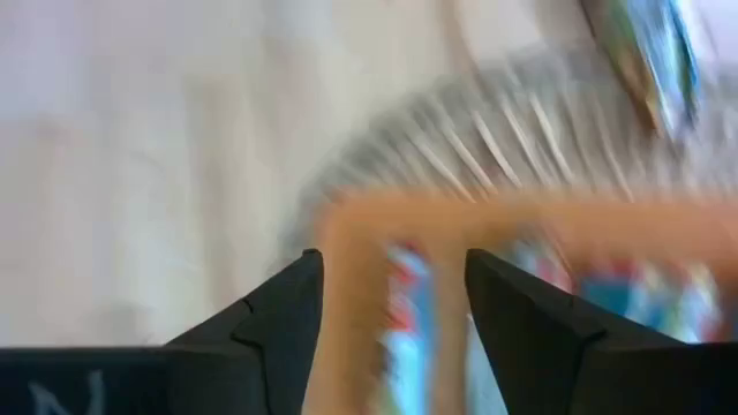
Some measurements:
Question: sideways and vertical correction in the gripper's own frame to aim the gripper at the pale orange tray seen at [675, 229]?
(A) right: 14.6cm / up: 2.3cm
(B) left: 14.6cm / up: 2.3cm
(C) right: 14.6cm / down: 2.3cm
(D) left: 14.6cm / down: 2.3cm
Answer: (C) right: 14.6cm / down: 2.3cm

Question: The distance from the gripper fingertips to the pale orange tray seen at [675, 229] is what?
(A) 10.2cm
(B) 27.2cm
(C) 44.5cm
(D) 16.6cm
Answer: (D) 16.6cm

